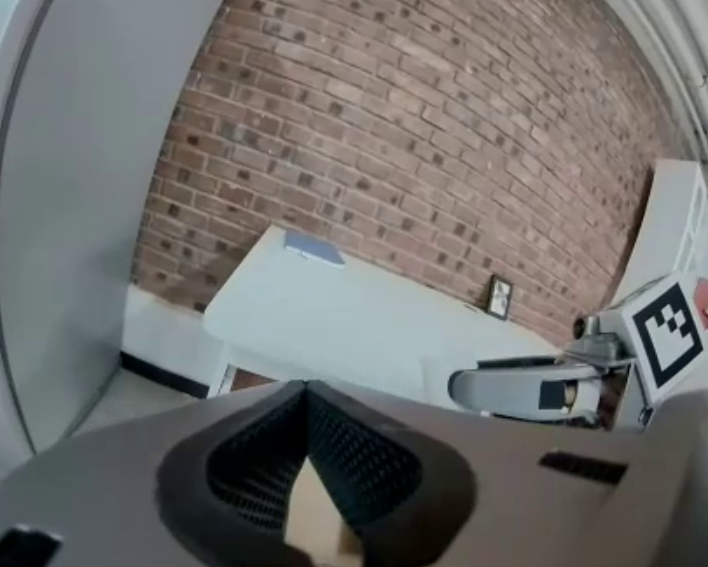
### Give me the range from the camera to point [359, 277]. Measure in centimetres. Reply in plain English.
The depth is 64.7 cm.

### How far into the scene is point [172, 214], counting from the camera? Measure in centimetres. Reply in plain English.
Close to 67.9 cm.

### I want to know how far point [312, 11] is from point [392, 186]. Measure in centimetres. Reply in plain English.
The distance is about 60.6 cm.

